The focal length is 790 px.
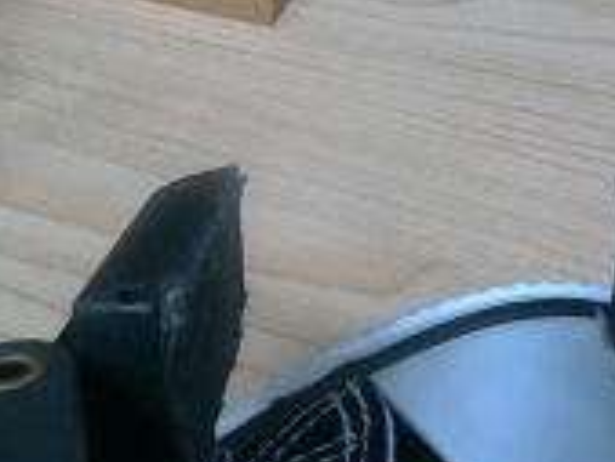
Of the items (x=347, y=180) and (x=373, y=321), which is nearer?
(x=373, y=321)

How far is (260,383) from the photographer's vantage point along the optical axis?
0.15 metres

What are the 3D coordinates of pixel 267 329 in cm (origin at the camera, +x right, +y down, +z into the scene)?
(-0.8, 1.9, 16.0)

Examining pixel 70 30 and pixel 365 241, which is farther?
pixel 70 30

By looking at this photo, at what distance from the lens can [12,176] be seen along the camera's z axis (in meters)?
0.19

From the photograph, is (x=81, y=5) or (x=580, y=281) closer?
(x=580, y=281)

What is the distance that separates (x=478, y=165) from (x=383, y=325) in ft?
0.16

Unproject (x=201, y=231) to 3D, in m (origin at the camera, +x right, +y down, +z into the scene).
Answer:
(-0.011, 0.000, 0.086)

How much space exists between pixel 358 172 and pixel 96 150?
63 millimetres

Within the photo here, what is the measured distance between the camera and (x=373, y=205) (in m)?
0.18

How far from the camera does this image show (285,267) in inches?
6.65

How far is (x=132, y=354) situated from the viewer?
7.1 cm

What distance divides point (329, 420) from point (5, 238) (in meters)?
0.10

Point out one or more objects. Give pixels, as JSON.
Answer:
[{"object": "white rubber toe cap", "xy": [565, 452]}]

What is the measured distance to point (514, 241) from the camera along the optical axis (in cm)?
17.2

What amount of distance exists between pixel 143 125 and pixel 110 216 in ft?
0.10

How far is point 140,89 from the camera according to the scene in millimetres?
204

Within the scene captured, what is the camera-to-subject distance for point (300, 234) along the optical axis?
0.17 metres
